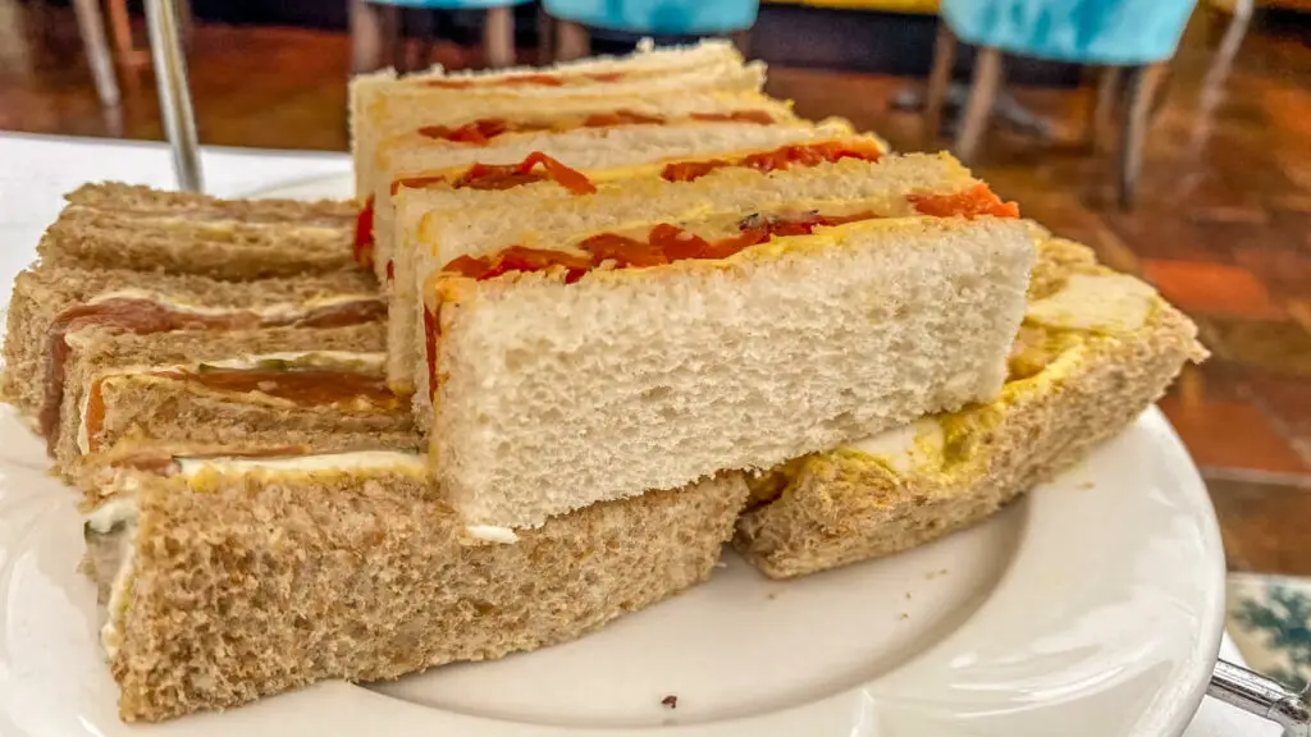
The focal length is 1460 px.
The breadth of the sandwich at pixel (x=362, y=577) is about 3.1 cm.
The camera depth at the sandwich at pixel (x=362, y=577) is 20.4 cm.
